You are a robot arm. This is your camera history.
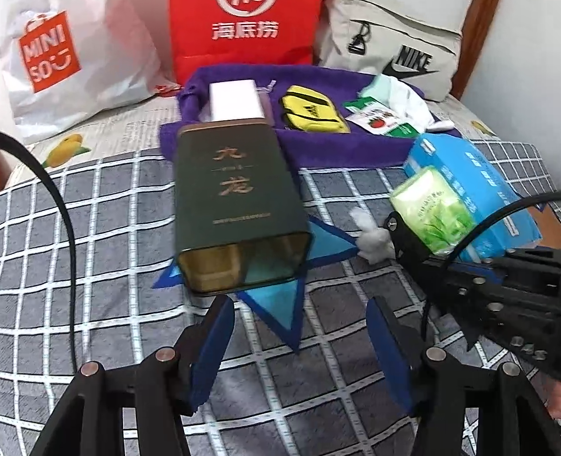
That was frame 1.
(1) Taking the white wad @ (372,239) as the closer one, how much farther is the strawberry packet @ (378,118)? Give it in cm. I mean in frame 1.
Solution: 12 cm
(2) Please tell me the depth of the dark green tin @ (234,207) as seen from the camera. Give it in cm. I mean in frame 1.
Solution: 15 cm
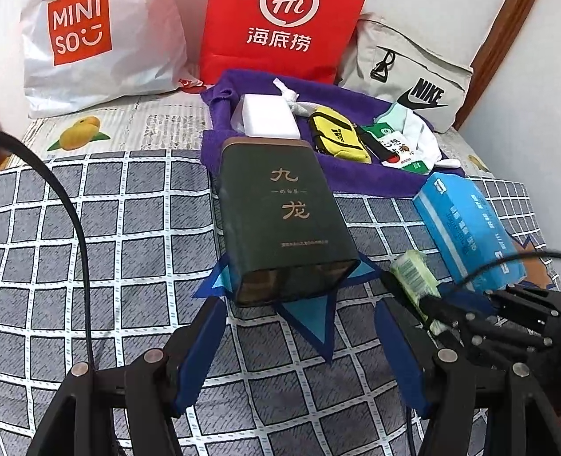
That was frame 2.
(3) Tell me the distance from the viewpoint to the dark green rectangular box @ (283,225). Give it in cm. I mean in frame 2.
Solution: 17 cm
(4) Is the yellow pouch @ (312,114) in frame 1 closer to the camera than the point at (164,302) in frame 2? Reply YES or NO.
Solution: NO
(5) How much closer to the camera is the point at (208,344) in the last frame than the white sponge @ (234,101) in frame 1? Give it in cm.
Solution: 17 cm
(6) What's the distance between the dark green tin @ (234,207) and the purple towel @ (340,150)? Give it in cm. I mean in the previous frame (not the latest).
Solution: 15 cm
